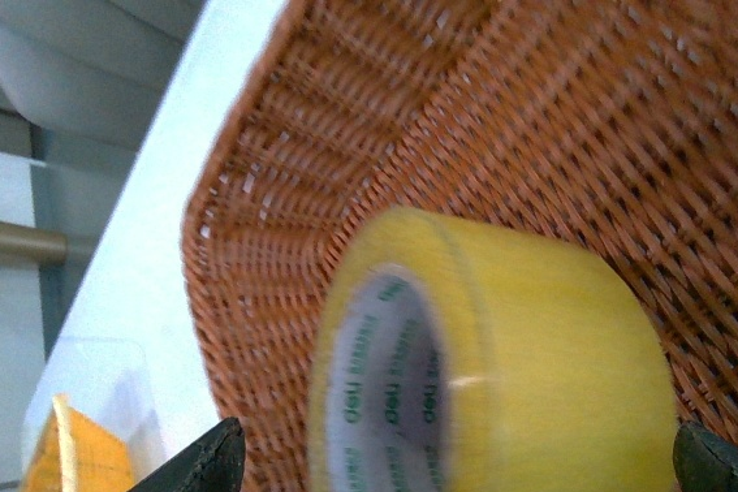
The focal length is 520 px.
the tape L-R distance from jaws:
6 millimetres right
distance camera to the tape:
93 millimetres
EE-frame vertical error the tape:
7 millimetres up
